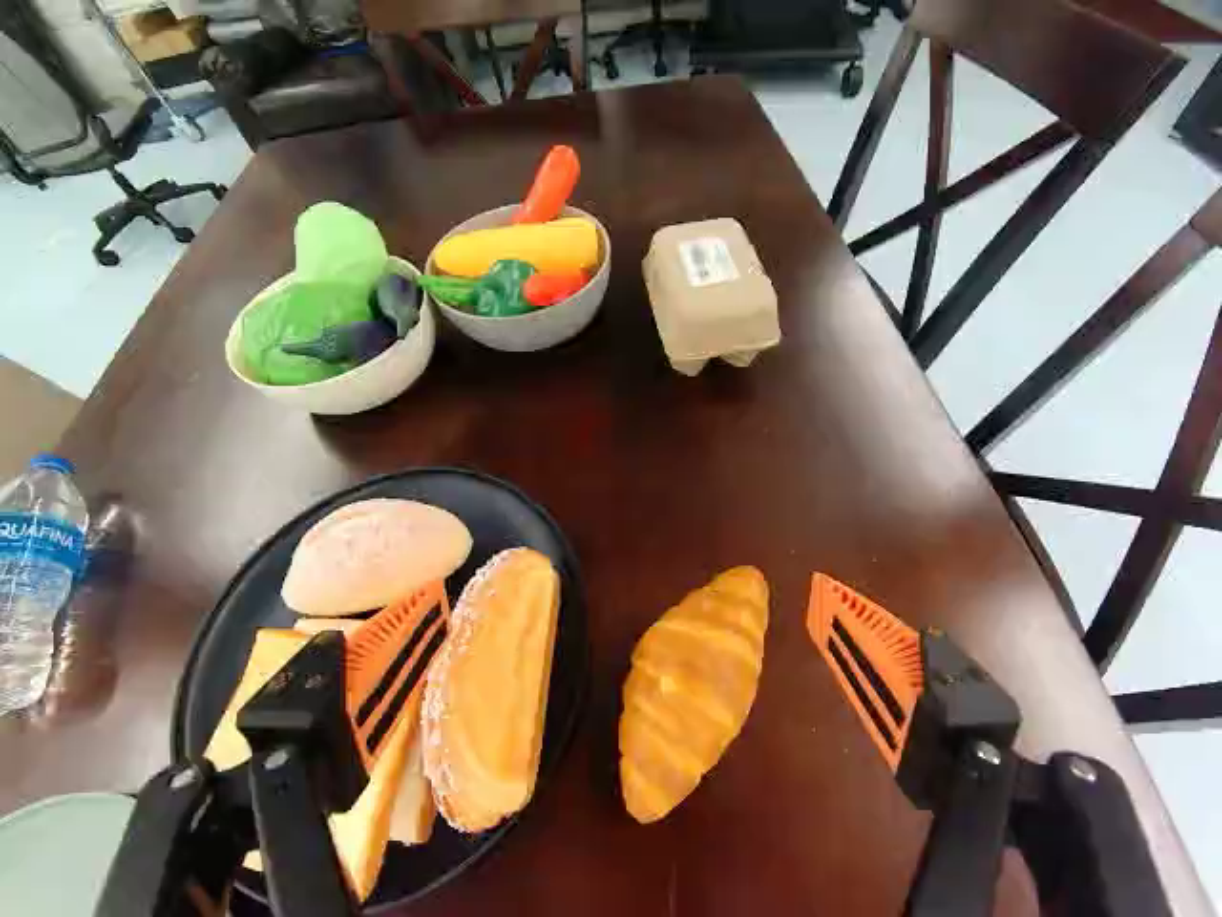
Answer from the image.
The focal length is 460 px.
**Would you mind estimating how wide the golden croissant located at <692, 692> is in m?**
around 0.065 m

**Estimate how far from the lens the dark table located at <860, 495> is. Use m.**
around 0.328 m

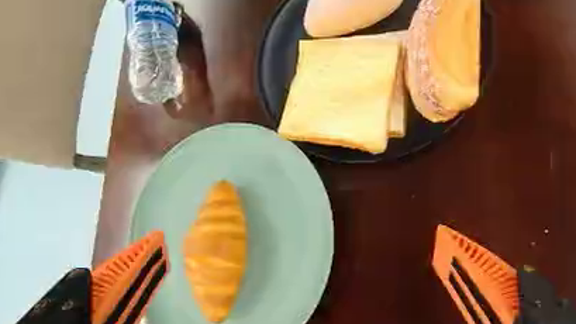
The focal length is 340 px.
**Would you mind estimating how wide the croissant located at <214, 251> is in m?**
around 0.067 m

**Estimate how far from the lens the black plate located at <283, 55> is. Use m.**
around 0.409 m

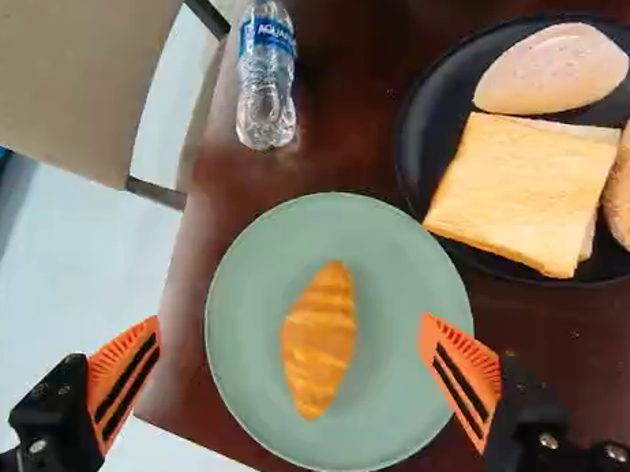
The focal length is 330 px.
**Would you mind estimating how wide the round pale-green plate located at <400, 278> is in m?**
around 0.256 m

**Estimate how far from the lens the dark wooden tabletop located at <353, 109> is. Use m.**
around 0.365 m

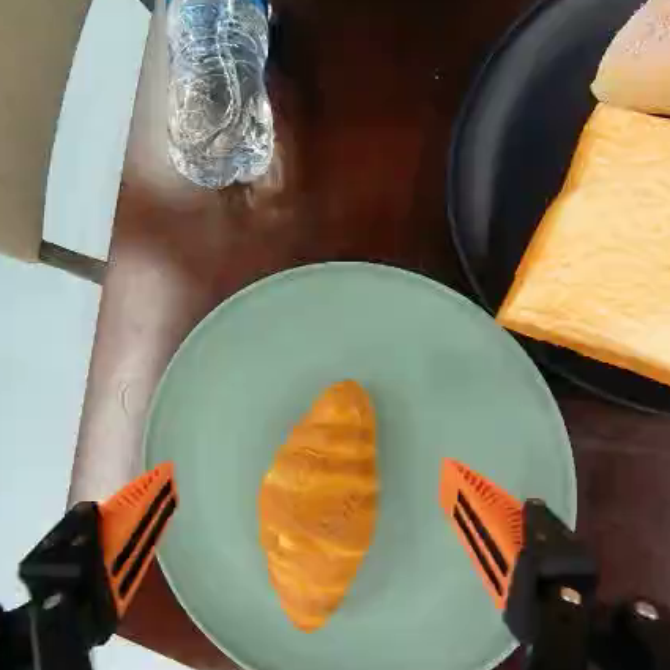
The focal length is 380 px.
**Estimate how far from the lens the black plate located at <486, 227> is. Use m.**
around 0.212 m

